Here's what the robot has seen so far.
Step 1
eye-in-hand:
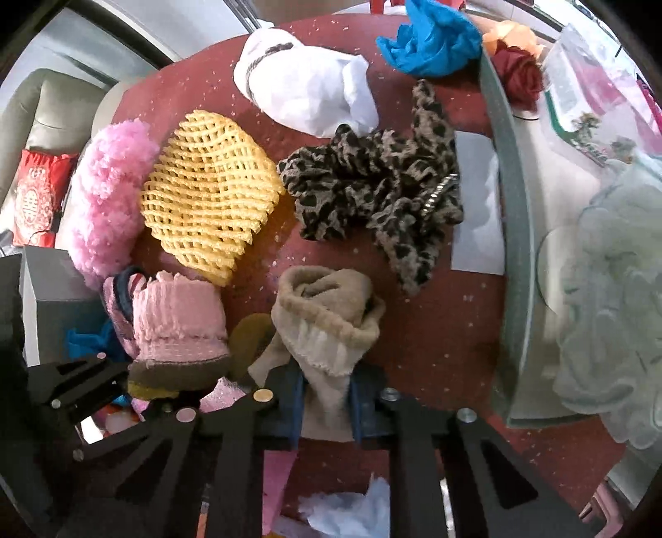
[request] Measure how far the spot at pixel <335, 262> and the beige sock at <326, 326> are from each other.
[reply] 47 mm
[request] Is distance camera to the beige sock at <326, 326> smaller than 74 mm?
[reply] no
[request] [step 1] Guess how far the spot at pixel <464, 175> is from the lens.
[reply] 114 mm
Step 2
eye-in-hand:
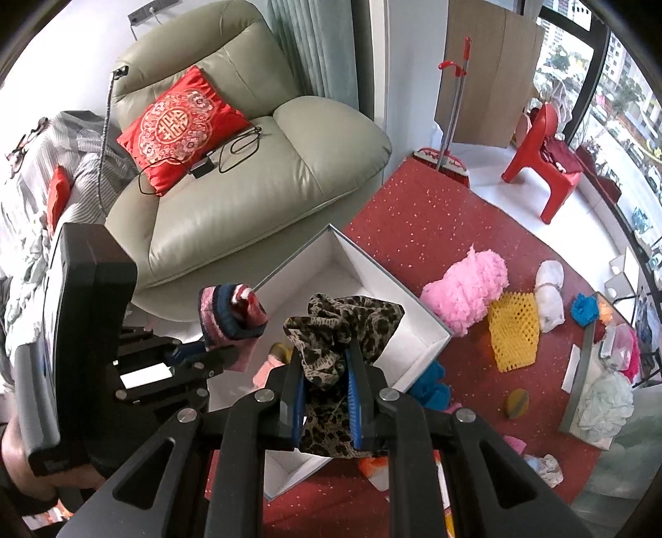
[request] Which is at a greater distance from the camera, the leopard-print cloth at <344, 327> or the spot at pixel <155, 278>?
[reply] the spot at pixel <155, 278>
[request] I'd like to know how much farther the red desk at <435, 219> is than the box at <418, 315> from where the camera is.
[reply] 120 mm
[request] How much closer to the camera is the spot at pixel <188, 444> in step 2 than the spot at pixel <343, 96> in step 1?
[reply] 45 mm
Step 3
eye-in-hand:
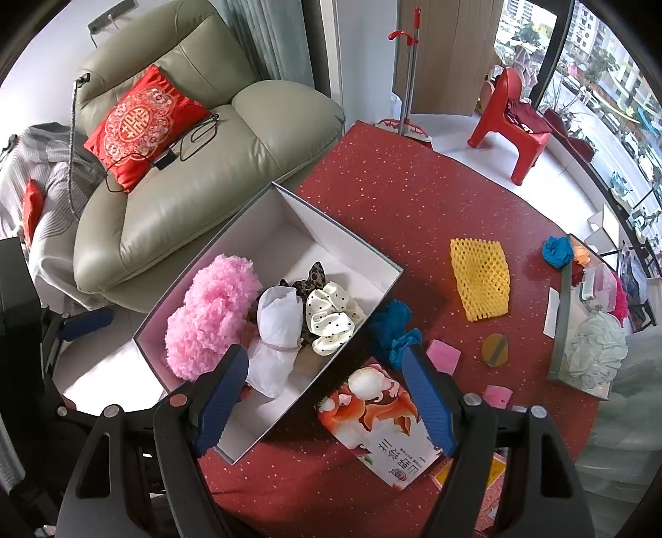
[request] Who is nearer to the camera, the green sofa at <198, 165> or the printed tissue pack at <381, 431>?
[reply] the printed tissue pack
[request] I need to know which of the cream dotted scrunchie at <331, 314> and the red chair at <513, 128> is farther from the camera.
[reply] the red chair
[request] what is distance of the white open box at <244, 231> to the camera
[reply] 318 mm
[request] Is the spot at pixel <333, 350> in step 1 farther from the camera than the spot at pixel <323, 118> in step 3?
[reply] no
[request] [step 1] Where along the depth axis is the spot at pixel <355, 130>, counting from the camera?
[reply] 112 mm
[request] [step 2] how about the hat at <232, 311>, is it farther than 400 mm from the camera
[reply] no
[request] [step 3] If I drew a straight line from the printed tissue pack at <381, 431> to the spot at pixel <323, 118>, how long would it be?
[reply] 652 mm
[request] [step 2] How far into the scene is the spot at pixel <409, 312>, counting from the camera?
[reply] 296 mm
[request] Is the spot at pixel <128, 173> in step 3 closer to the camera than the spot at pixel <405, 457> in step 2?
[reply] no
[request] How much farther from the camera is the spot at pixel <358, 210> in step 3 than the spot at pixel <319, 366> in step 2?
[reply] 282 mm
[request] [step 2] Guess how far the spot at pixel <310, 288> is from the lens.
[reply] 372 mm
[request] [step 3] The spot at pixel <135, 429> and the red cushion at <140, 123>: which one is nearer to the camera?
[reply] the spot at pixel <135, 429>
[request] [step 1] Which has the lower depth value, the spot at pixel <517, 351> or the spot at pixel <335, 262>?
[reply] the spot at pixel <517, 351>
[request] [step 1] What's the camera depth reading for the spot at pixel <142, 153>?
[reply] 138 mm
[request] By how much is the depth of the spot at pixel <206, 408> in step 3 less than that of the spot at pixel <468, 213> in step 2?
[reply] 323 mm
